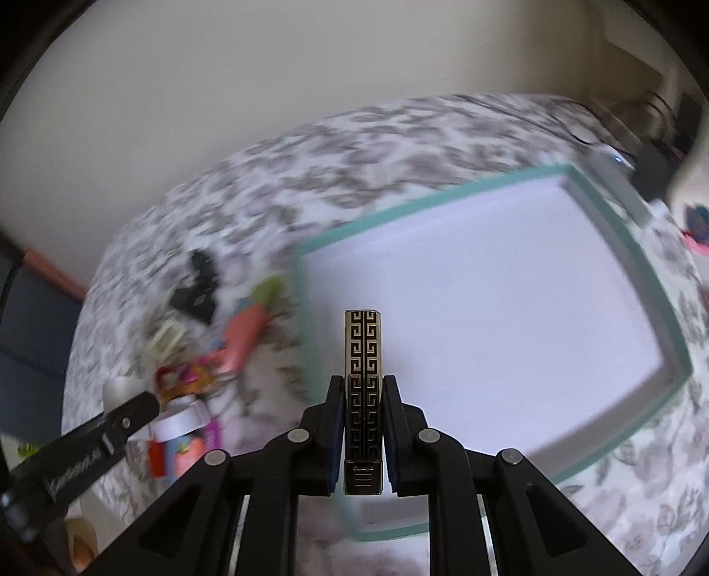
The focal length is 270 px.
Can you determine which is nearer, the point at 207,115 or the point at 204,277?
the point at 204,277

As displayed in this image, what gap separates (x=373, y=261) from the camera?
0.229 m

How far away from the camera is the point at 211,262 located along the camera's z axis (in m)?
0.300

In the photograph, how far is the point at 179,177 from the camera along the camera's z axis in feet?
1.560

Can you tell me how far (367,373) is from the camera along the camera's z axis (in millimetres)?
105

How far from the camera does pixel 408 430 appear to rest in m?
0.080

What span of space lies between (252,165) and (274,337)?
0.323 m

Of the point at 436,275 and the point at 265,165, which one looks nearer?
the point at 436,275

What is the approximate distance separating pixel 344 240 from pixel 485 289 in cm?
12.2

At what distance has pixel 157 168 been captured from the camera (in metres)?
0.447

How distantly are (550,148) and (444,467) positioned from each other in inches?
14.19

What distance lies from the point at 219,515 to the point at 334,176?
327 millimetres

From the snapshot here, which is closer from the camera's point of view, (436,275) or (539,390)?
(539,390)

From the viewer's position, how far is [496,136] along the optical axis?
25.6cm

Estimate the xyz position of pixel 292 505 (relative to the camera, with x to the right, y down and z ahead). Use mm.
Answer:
(-16, 46, 52)

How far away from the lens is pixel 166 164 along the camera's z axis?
1.449 feet

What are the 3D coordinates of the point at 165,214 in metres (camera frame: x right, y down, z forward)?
(-0.412, -0.207, 0.442)

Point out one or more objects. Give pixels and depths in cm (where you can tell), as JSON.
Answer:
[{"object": "white band", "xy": [177, 421]}, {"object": "black-and-gold patterned lighter", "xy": [364, 390], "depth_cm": 10.3}, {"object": "teal-rimmed white tray", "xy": [621, 222]}]
